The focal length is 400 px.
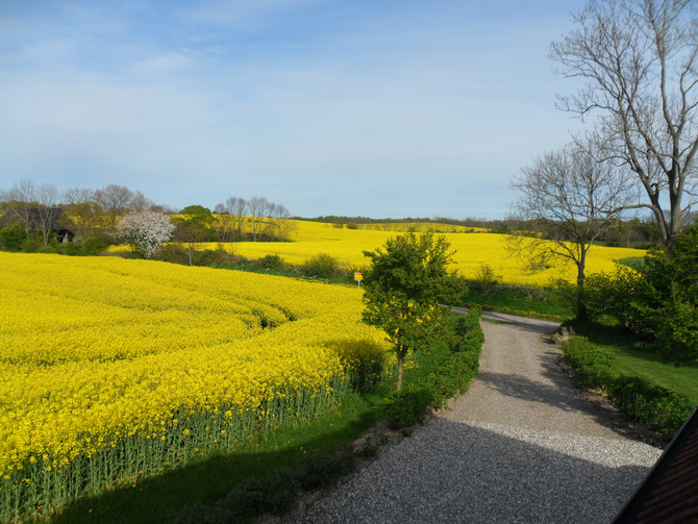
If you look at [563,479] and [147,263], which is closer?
[563,479]

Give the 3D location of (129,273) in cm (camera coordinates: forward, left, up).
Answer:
(2856, 1556, -81)

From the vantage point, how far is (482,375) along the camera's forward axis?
1343cm

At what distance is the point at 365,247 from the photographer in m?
55.0

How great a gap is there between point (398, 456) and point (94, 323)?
1261cm

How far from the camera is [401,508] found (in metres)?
5.79

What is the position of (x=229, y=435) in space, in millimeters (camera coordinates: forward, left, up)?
(7340, 2174, -3172)

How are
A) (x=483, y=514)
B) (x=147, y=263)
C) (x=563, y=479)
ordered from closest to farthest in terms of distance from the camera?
(x=483, y=514), (x=563, y=479), (x=147, y=263)

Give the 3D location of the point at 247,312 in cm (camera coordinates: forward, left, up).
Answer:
(1870, 472, -232)

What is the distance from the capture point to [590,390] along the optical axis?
12.0 metres

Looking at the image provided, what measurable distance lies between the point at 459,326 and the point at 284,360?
1361 centimetres

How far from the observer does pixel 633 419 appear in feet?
31.3

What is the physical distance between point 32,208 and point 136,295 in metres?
61.7

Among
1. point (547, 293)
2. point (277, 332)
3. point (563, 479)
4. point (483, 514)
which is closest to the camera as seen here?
point (483, 514)

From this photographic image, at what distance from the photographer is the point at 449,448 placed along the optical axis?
7.83 meters

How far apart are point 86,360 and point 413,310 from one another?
867cm

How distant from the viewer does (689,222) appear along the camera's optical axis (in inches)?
604

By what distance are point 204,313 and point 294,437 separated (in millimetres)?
11093

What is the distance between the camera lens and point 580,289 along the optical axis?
20.8 metres

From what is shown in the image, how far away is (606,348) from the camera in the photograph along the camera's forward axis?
17812mm

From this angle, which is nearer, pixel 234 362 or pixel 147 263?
pixel 234 362

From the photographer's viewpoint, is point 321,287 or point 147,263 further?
point 147,263

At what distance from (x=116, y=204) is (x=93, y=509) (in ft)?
267
